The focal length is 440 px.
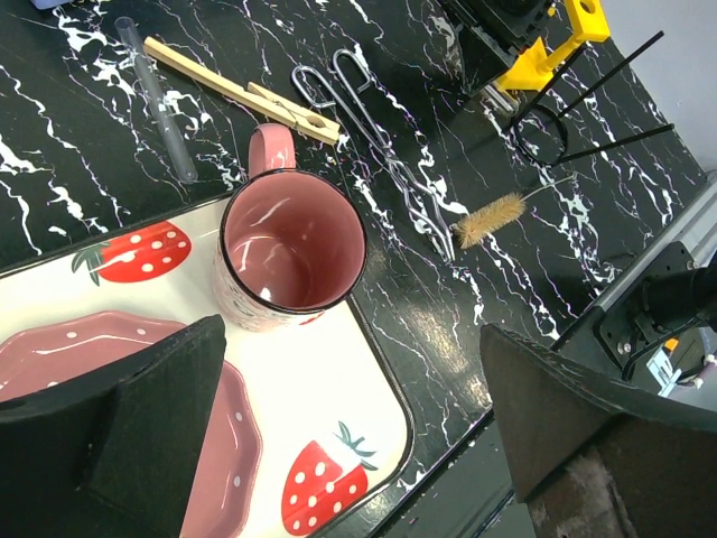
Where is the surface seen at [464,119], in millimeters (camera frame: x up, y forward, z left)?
(168, 476, -114)

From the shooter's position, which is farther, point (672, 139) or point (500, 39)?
point (672, 139)

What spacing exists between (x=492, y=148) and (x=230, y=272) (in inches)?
14.04

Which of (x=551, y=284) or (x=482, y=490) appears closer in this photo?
(x=482, y=490)

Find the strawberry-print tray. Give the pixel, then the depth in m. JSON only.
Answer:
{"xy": [370, 405], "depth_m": 0.361}

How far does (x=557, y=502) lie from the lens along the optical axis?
9.3cm

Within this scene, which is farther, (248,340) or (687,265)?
(687,265)

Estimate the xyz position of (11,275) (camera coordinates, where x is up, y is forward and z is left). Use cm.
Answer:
(-0.1, 29.0, 23.4)

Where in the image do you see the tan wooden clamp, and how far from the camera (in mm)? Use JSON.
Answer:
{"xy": [241, 92], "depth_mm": 377}

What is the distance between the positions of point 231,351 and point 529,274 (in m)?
0.310

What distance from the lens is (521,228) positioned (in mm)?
470

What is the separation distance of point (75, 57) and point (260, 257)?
218mm

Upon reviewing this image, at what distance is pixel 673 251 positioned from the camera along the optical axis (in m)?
0.537

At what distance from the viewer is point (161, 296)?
327 mm

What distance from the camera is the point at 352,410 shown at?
357 millimetres

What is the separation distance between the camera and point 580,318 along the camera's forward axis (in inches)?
18.70

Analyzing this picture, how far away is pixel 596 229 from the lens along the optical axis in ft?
1.678

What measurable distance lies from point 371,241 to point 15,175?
0.279m

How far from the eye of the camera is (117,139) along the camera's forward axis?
1.129 ft
